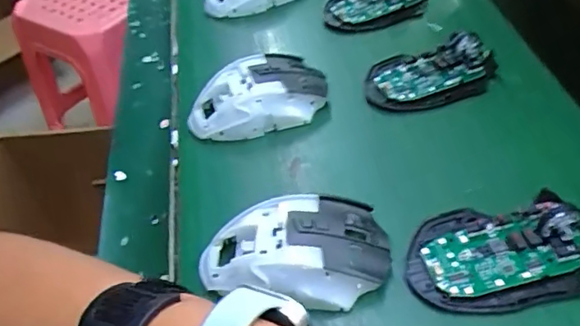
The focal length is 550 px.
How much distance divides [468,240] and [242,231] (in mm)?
141

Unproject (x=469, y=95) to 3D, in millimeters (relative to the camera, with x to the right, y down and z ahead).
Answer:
(148, -56, 456)

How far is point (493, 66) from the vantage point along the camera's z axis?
0.47m

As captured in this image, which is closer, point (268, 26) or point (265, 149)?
point (265, 149)

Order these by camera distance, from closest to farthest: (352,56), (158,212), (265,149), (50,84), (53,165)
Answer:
(158,212), (265,149), (352,56), (53,165), (50,84)

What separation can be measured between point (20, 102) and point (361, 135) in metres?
2.02

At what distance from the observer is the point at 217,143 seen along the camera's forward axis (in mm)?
443

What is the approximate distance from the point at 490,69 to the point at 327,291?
0.27m

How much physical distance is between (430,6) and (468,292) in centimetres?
33.9

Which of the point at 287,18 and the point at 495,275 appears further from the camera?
the point at 287,18

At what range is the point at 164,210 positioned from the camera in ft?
1.28

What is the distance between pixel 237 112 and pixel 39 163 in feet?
2.52

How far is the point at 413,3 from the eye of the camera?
1.846 ft

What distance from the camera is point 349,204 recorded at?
0.35 m

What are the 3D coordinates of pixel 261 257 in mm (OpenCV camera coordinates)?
(-17, 55, 323)

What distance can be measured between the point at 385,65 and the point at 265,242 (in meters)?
0.22

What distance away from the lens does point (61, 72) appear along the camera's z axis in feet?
4.97

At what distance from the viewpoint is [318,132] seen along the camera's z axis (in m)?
0.45

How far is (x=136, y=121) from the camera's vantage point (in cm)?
46.5

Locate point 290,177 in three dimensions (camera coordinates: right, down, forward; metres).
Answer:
(0.001, 0.011, 0.413)

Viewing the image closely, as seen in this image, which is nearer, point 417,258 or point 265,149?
point 417,258

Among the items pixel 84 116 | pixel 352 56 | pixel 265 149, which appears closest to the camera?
pixel 265 149

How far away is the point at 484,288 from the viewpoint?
322 millimetres
